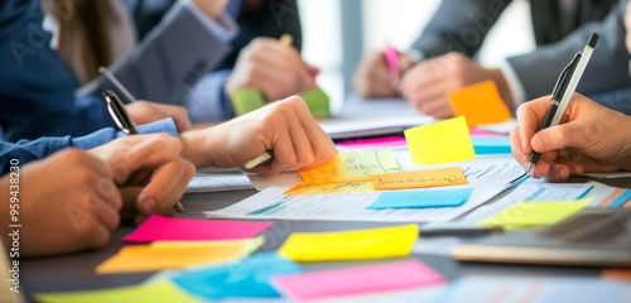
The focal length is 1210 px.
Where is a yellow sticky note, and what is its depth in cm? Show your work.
Position in the image: (177, 255)
Opposite edges: (96, 268), (261, 244)
Span in pixels = sqrt((261 - 96)^2 + (268 - 244)^2) = 167 px
Physical span ≈ 9.9 cm
Distance from the camera = focal length * physical span / span in pixels = 1210 * 9.9 / 167 = 71.7 cm
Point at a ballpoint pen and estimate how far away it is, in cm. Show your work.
Position in the image: (564, 91)
Opposite edges: (526, 169), (593, 33)
Span in pixels = sqrt((593 - 526)^2 + (169 - 33)^2) = 152 px
Physical span ≈ 11.0 cm
Distance from the camera = focal length * physical span / span in pixels = 1210 * 11.0 / 152 = 87.6 cm
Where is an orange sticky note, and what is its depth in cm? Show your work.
Position in the image: (420, 178)
Opposite edges: (372, 182), (465, 177)
Span in pixels = sqrt((465 - 372)^2 + (182 - 177)^2) = 93 px
Physical span ≈ 6.8 cm
Distance from the camera = focal length * physical span / span in pixels = 1210 * 6.8 / 93 = 88.5 cm
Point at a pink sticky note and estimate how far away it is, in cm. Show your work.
Position in the image: (193, 230)
Opposite edges: (123, 239), (270, 224)
Span in pixels = sqrt((270 - 123)^2 + (239 - 224)^2) = 148 px
Physical span ≈ 9.5 cm
Distance from the camera = focal length * physical span / span in pixels = 1210 * 9.5 / 148 = 77.7 cm
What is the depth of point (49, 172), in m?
0.742
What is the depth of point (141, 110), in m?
1.020
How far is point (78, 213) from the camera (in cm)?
73.7
